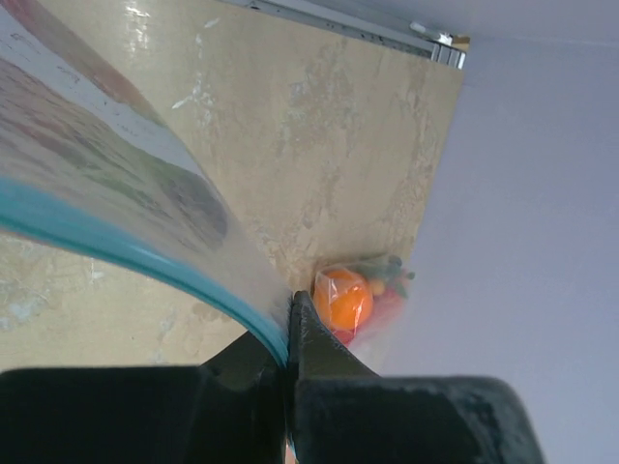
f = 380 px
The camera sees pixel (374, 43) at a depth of 42.3 centimetres.
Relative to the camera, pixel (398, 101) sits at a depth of 47.5 centimetres.
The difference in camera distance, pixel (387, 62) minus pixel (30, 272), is 16.4 centimetres.
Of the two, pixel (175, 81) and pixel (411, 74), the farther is pixel (411, 74).
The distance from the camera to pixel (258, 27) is 31.1 centimetres.
